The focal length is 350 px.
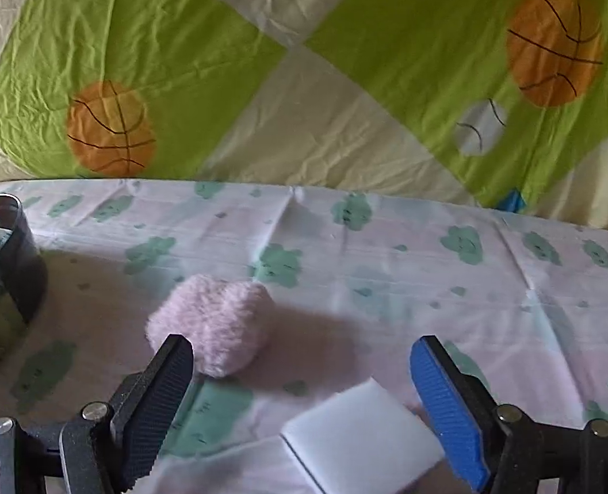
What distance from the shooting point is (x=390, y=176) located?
1.324 feet

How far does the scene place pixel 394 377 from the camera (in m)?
0.198

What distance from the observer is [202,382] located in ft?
0.630

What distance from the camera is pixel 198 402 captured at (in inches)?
7.09

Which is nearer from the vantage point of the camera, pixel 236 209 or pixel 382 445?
pixel 382 445

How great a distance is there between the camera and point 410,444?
0.134 m

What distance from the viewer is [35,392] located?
0.553ft

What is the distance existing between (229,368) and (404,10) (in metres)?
0.353

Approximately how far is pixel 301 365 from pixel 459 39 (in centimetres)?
34.7

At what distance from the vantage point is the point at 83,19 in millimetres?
300

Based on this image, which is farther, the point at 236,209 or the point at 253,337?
the point at 236,209

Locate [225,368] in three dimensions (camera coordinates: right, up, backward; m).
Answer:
(-0.042, -0.065, -0.177)

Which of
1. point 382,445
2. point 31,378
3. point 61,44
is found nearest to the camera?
point 382,445

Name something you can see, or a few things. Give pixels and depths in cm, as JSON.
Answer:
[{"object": "round metal tin", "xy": [26, 264], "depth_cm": 22.4}, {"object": "cloud-print sheet", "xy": [412, 264], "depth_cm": 29.8}, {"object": "white sponge block", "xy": [363, 443], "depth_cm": 13.7}, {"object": "fluffy pink puff", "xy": [216, 316], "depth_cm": 19.2}]

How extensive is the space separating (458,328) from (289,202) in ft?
0.742

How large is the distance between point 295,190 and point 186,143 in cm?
15.1

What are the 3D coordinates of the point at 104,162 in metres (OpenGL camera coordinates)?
(-0.279, 0.118, -0.429)

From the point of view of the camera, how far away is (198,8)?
0.972 ft
